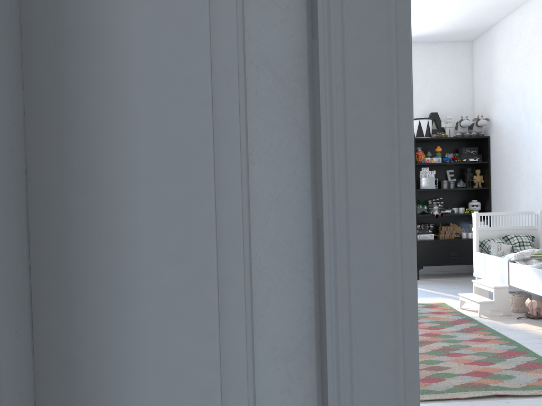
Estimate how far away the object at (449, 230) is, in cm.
577.6
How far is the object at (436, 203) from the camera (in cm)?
579.8
